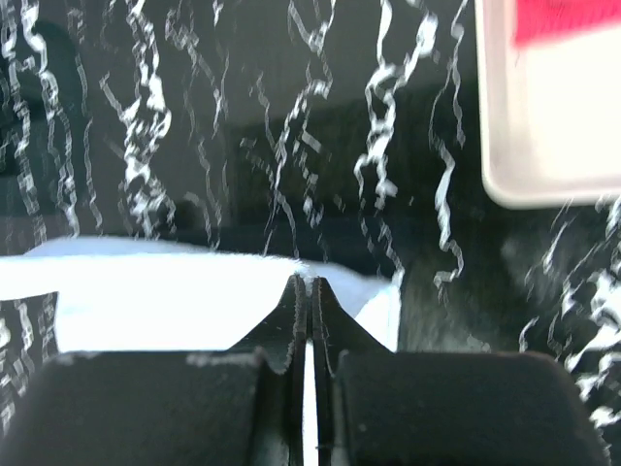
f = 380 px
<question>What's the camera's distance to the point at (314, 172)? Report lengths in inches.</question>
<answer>Somewhere near 10.6 in.</answer>
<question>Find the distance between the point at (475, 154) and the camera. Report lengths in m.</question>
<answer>The camera is 0.226 m from the point at (475, 154).</answer>
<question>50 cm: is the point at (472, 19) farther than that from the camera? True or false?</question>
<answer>False.</answer>
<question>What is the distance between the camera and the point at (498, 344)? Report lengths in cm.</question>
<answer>The depth is 23.4 cm.</answer>
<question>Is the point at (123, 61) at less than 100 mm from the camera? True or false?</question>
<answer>False.</answer>
